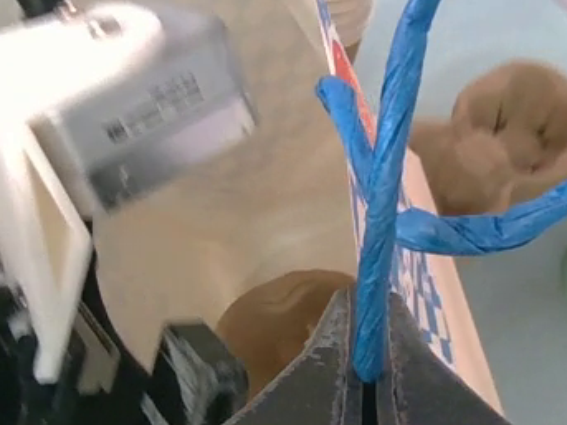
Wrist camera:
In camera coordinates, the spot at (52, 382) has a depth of 0.142 m.
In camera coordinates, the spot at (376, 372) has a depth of 0.098 m.
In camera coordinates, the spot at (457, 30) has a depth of 0.658 m.
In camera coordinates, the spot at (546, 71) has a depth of 0.544 m.
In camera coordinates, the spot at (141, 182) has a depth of 0.139 m.
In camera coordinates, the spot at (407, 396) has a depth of 0.089 m.
